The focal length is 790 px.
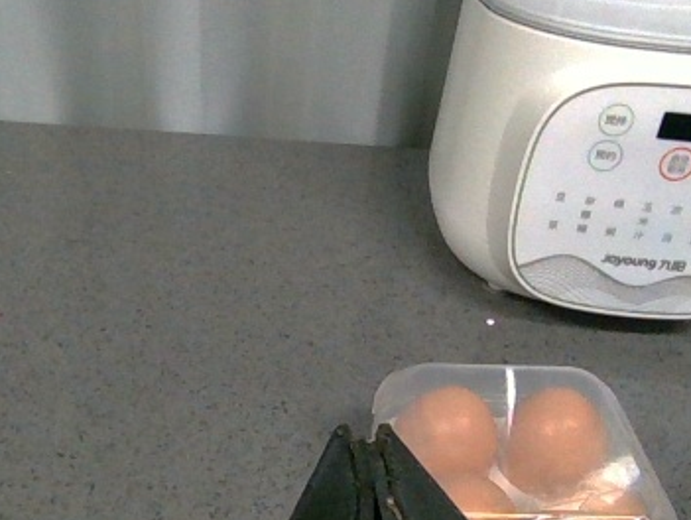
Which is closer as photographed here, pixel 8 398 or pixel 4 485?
pixel 4 485

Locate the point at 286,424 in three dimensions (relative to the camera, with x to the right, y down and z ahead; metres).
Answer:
(-0.028, 0.078, 0.368)

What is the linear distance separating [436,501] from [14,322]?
0.388m

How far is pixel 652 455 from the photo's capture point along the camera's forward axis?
0.386m

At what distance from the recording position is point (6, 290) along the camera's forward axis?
1.466 ft

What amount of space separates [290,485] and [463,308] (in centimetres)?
18.4

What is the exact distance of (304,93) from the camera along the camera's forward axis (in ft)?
2.191

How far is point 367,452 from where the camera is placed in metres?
0.091

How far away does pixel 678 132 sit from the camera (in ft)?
1.307

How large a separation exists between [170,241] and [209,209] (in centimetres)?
5.8

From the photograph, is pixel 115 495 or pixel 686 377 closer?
pixel 115 495

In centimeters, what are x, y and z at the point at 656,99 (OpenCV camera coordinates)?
(14.8, -7.6, 39.1)

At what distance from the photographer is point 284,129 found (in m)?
0.686

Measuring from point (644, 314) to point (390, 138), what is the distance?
0.985 ft

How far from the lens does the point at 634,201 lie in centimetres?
41.6

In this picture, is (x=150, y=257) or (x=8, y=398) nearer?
(x=8, y=398)

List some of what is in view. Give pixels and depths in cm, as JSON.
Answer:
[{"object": "box", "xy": [489, 373], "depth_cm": 31.7}]

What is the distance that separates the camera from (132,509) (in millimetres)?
313
